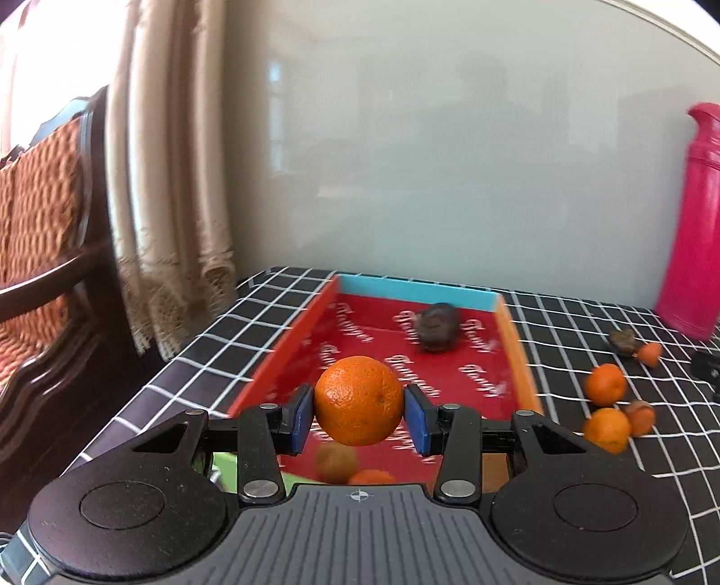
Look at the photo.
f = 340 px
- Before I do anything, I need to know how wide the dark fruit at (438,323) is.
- A gripper closing on the dark fruit at (438,323) needs an opening of about 4.5 centimeters.
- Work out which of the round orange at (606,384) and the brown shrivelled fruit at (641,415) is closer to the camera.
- In the depth comparison of the round orange at (606,384) and the brown shrivelled fruit at (641,415), the closer one is the brown shrivelled fruit.
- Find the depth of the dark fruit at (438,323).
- The camera is separated from the dark fruit at (438,323) by 31.8 centimeters.
